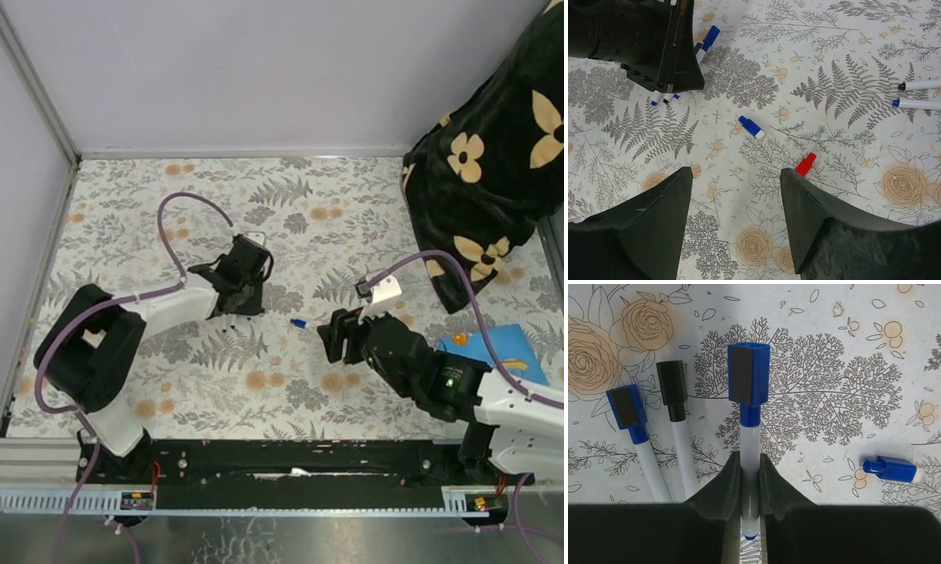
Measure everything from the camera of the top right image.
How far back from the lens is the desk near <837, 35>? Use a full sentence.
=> The distance from the camera to the desk near <837, 35> comes out to 34.7 cm.
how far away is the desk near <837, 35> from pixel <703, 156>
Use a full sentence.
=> In the real scene, pixel <703, 156> and the desk near <837, 35> are separated by 24.1 cm, point to point.
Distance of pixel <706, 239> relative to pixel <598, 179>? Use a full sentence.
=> Going straight from pixel <598, 179> to pixel <706, 239> covers 18.4 cm.
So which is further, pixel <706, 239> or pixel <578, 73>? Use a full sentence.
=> Between pixel <578, 73> and pixel <706, 239>, the one that lies farther from the camera is pixel <578, 73>.
